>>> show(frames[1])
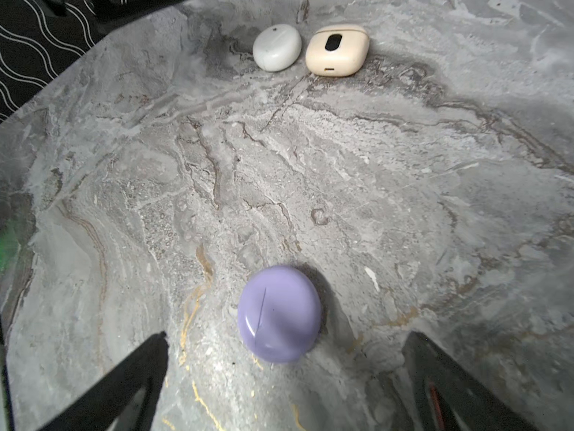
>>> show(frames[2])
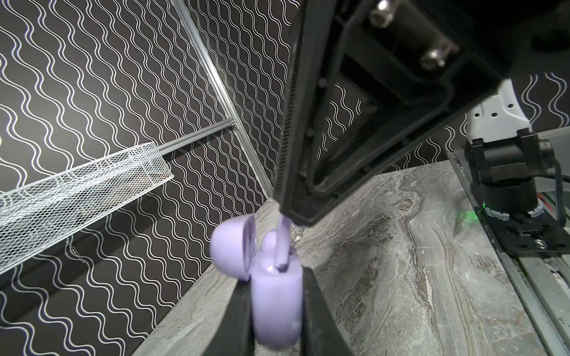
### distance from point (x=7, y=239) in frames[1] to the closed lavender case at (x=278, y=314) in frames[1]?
31.4 cm.

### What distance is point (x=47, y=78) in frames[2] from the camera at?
51.2 cm.

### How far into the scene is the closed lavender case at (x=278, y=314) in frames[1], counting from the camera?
13.7 cm.

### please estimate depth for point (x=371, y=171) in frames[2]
7.5 cm.

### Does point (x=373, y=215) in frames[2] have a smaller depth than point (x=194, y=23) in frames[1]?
No.

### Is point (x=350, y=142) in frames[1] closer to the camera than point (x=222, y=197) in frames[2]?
Yes.

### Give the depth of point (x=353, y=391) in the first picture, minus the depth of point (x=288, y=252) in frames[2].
4.7 cm.

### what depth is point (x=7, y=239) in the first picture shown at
25.7 cm.

